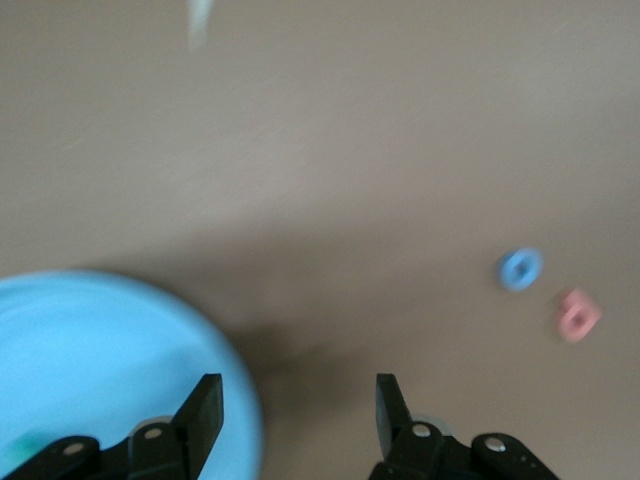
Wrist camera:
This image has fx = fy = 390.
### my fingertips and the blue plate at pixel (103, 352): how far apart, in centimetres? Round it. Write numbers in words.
thirteen centimetres

